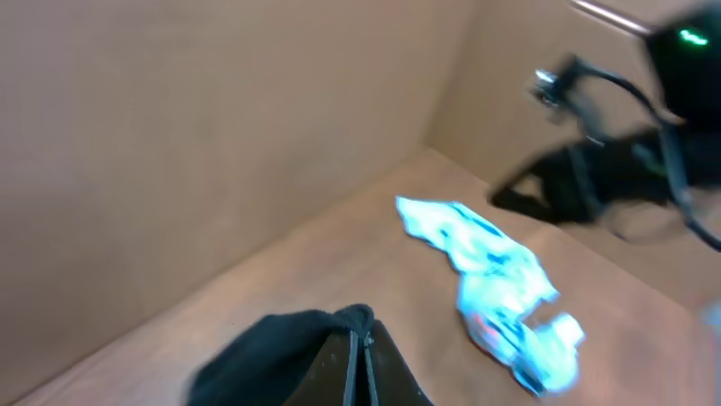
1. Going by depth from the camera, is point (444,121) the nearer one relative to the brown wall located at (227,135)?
no
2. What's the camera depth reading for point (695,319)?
80cm
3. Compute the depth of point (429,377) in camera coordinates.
59cm
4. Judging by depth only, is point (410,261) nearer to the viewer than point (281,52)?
no
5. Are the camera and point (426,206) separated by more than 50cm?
yes
